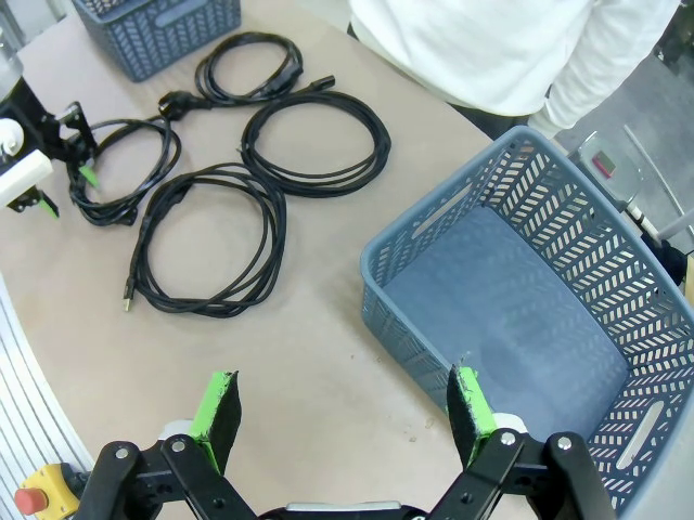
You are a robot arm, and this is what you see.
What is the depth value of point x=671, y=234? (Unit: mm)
I'd say 1374 mm.

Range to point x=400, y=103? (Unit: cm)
Depth: 48.2 cm.

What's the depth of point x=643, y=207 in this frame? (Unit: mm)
It's 1578 mm away.

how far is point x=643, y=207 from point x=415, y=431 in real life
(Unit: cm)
196.1 cm or so.

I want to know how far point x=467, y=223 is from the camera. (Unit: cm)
It's roughly 42.1 cm from the lens.

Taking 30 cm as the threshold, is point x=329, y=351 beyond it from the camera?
yes

